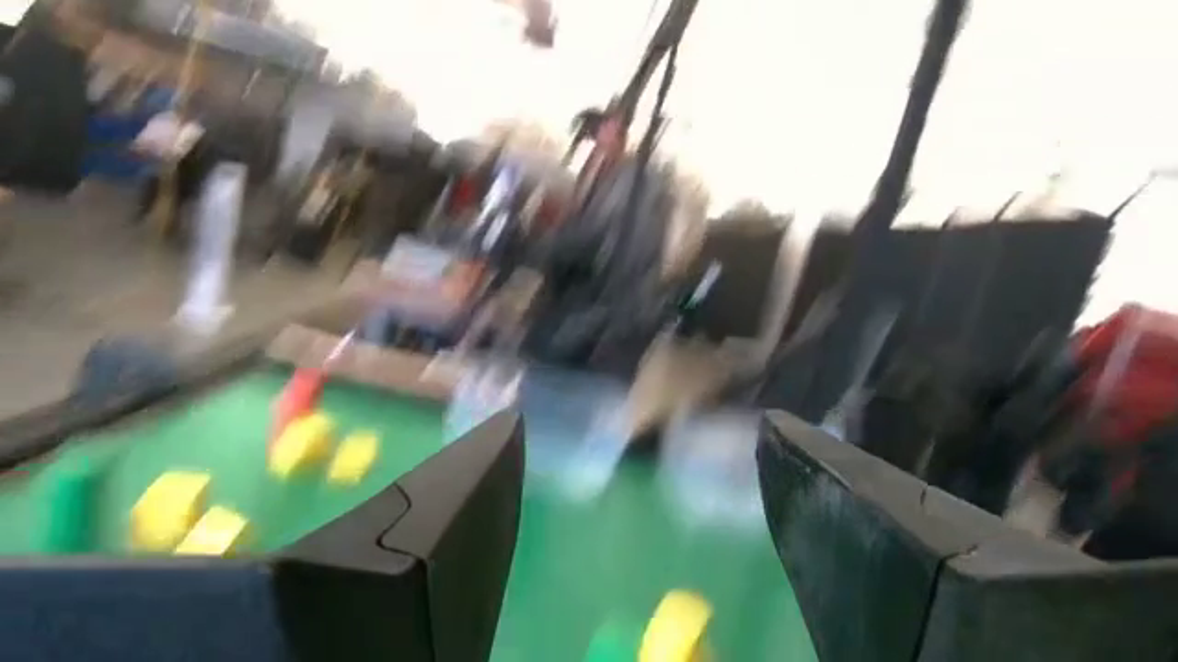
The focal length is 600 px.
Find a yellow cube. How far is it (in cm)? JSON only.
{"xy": [170, 506], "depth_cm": 38.6}
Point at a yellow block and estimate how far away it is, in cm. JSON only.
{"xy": [300, 449], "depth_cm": 52.7}
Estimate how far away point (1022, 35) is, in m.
1.763
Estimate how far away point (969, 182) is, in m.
1.813
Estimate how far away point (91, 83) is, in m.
3.523
